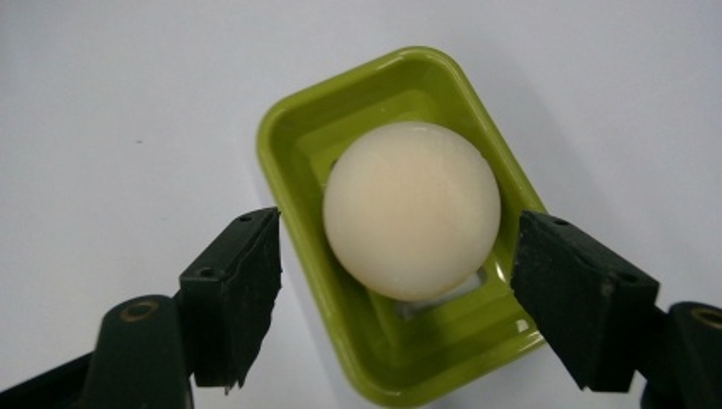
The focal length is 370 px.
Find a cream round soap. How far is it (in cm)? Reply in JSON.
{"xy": [412, 208], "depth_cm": 12.7}
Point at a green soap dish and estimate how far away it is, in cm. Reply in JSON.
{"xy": [409, 358], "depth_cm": 14.8}
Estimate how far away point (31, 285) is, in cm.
17.9
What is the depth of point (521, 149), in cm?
18.3
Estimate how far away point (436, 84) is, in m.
0.16
